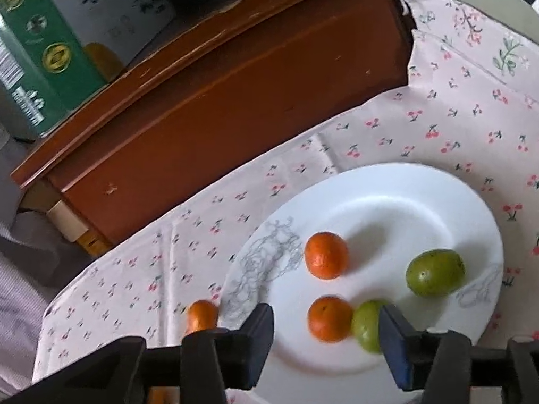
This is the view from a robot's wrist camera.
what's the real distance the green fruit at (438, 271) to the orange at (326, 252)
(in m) Approx. 0.076 meters.
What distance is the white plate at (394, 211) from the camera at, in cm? Approx. 28.9 centimeters.
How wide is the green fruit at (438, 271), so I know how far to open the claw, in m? Approx. 0.036 meters.
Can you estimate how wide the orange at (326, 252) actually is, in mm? Approx. 29 millimeters.
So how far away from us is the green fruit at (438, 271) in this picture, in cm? Approx. 21.5 centimeters.
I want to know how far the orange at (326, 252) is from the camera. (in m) Approx. 0.258 meters.
